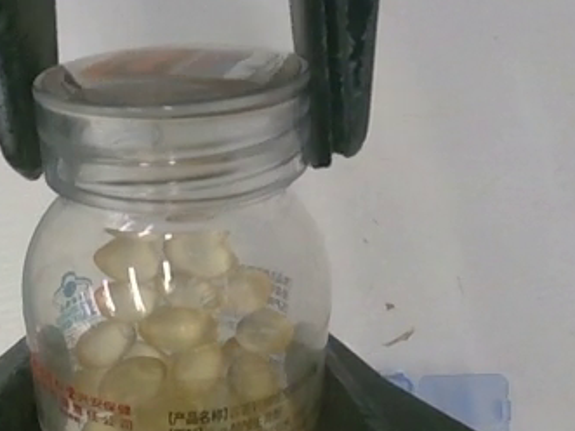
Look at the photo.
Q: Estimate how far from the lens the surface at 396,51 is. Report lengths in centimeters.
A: 39.3
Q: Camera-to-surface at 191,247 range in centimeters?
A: 9.0
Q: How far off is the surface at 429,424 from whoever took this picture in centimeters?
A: 9.3
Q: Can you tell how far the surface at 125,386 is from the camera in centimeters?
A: 9.2
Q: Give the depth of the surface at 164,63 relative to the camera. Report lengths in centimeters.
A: 9.8
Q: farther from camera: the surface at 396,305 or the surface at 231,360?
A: surface at 396,305
